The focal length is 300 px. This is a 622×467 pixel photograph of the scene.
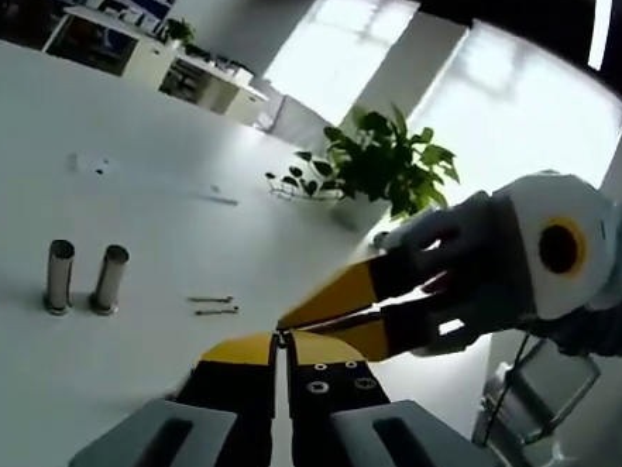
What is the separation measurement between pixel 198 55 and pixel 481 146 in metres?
3.310

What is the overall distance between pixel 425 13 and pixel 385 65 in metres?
0.841

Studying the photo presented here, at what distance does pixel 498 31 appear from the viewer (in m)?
2.068

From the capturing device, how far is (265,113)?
12.835 ft

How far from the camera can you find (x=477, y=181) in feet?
7.435

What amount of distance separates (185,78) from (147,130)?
13.178ft

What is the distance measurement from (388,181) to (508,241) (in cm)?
63.7

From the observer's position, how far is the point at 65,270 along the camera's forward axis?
0.155 metres

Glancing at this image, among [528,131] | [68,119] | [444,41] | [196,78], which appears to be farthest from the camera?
[196,78]

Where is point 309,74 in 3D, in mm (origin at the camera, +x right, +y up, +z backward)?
(25, 2100, -3570)

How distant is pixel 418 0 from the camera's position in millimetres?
2606

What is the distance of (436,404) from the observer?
0.395 meters

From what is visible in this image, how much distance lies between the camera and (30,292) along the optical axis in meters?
0.159

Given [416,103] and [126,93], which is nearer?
[126,93]

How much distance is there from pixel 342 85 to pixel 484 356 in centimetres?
330.4

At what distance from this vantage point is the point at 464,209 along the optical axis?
0.496ft

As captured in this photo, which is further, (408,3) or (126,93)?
(408,3)

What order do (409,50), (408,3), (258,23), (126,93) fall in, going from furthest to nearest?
(258,23)
(408,3)
(409,50)
(126,93)

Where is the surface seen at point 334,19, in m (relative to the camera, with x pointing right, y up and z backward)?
(0.429, 2.963, -3.401)

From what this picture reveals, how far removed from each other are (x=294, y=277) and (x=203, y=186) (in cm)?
22.8

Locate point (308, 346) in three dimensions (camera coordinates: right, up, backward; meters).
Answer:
(0.000, -0.039, -0.098)

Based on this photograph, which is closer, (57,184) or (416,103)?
(57,184)

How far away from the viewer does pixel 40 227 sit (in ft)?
0.673
